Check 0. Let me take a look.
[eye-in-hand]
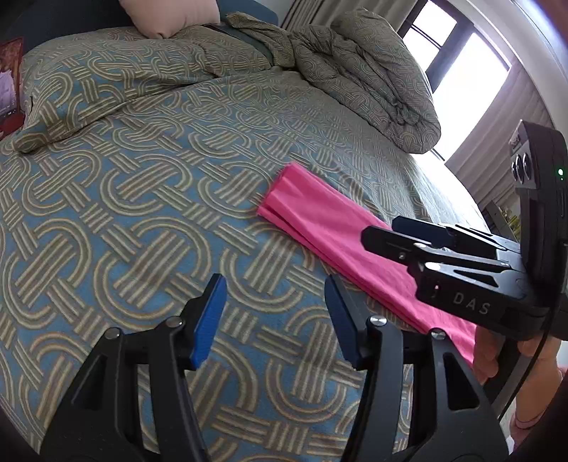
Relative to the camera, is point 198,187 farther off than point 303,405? Yes
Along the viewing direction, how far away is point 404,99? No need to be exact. 0.57m
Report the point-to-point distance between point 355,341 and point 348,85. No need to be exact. 0.81m
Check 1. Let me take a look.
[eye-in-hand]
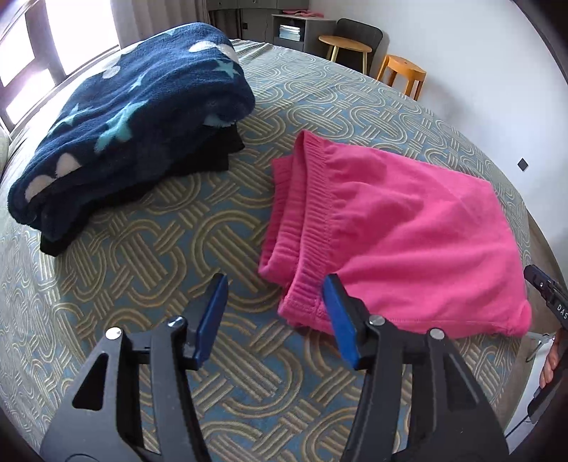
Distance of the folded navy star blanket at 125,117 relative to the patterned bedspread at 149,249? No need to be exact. 0.11m
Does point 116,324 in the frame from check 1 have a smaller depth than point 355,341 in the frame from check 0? No
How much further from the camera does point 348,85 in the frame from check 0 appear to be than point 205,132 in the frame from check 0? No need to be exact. 0.39m
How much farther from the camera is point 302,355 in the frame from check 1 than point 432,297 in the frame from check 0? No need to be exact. 0.03m
